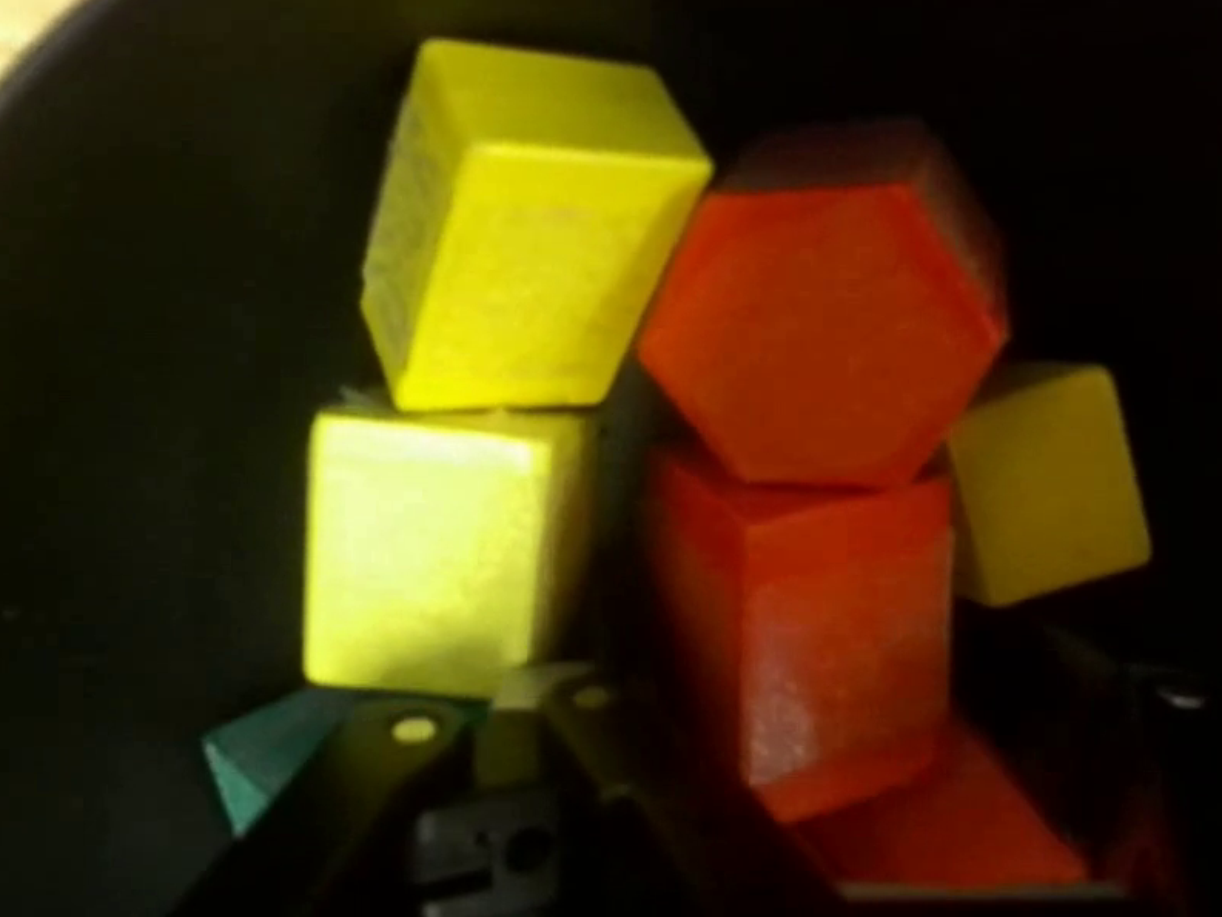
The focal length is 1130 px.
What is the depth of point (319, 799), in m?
0.10
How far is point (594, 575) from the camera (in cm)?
15.7
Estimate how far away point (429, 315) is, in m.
0.12
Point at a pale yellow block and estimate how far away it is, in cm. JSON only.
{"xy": [450, 493], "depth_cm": 13.1}
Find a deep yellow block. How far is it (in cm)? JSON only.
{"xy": [546, 165], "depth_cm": 11.0}
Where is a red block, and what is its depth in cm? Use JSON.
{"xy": [828, 319], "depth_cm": 12.1}
